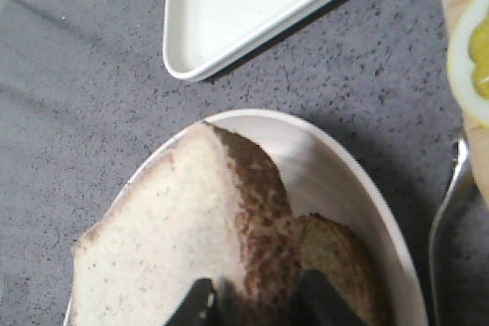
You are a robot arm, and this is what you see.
A crop window starts centred on the image; to bring it closer to the round white plate near x=326, y=184, should it slide left or right?
right

Gust hitting the round white plate near x=326, y=184 on its outward-facing side: would it move right or left in the photo?
left

